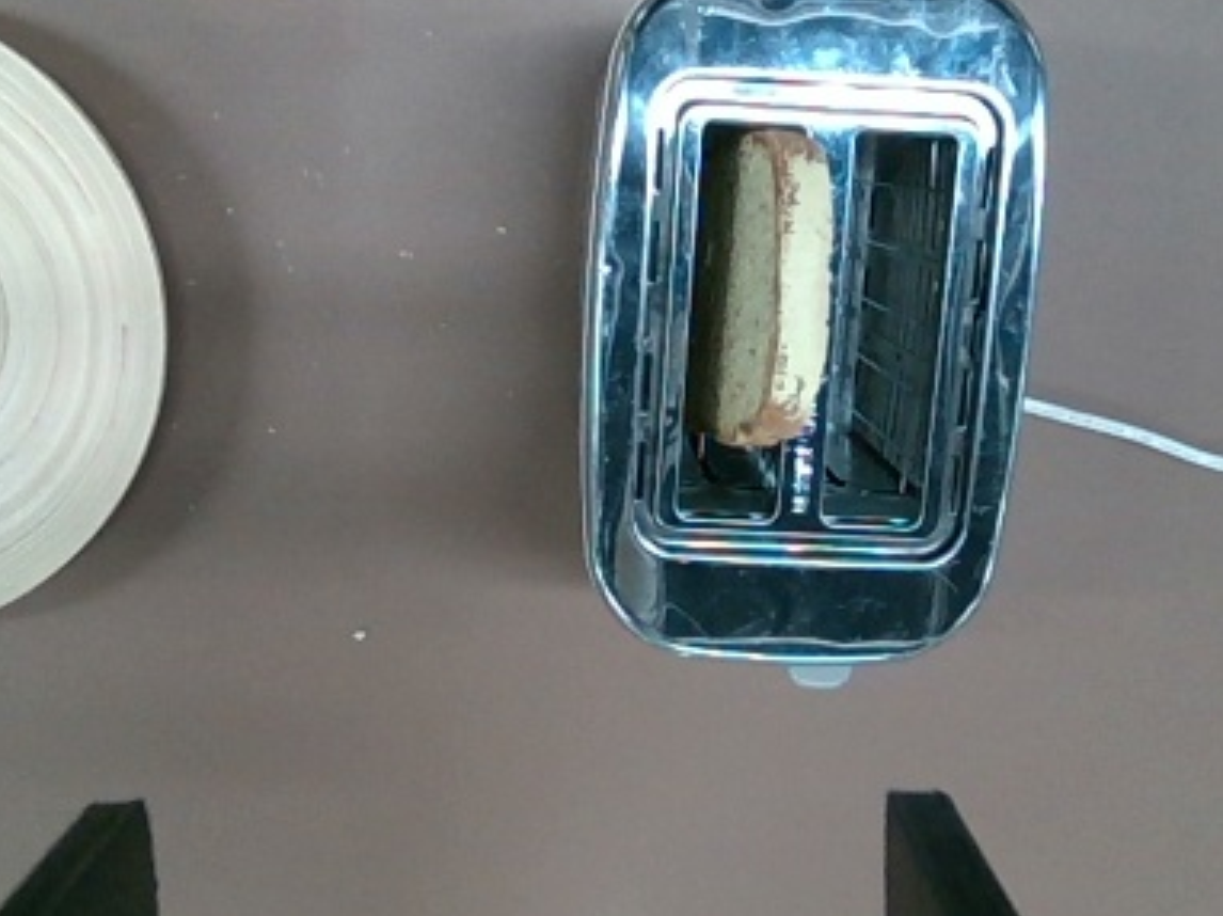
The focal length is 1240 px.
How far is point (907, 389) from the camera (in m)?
0.47
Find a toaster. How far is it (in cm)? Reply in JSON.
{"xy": [821, 581], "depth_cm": 44.3}
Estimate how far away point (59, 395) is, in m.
0.58
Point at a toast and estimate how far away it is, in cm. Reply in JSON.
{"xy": [766, 283], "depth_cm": 39.6}
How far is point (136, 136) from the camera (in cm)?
58.6
